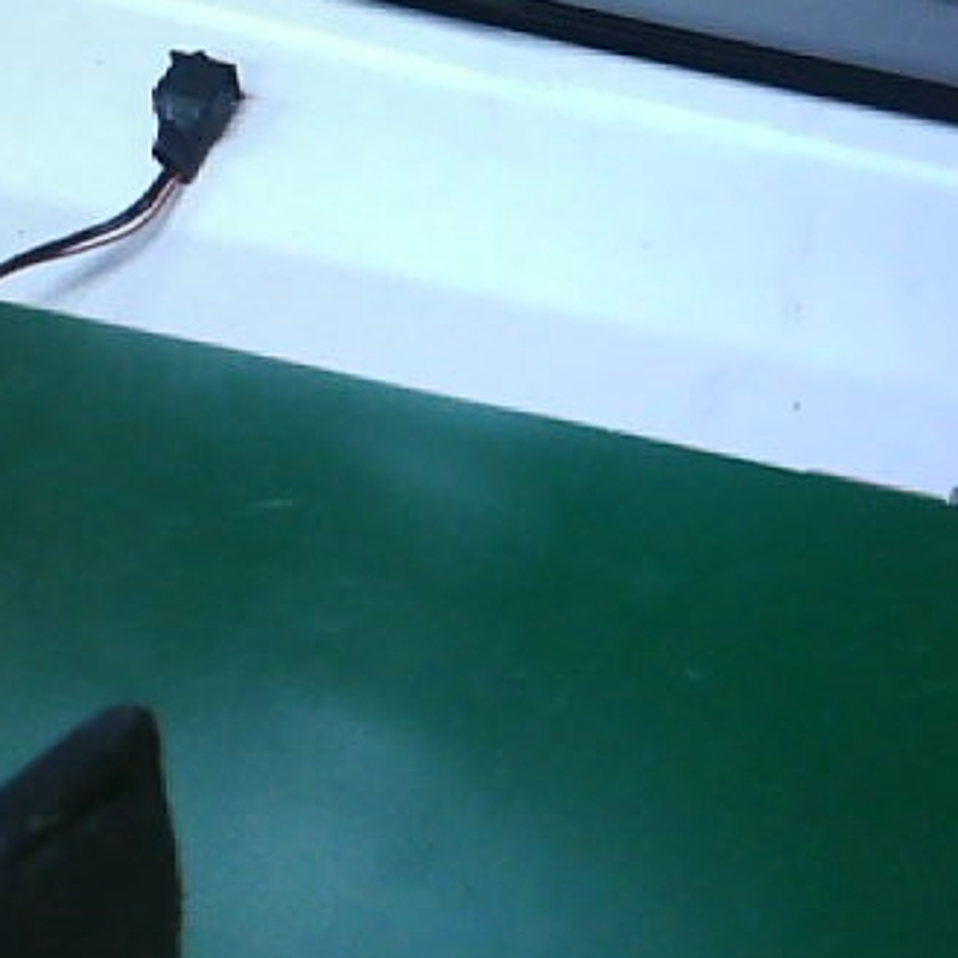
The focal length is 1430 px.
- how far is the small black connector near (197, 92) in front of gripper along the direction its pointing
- Still 34.5 cm.
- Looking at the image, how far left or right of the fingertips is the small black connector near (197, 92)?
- Close to 13.3 cm left.
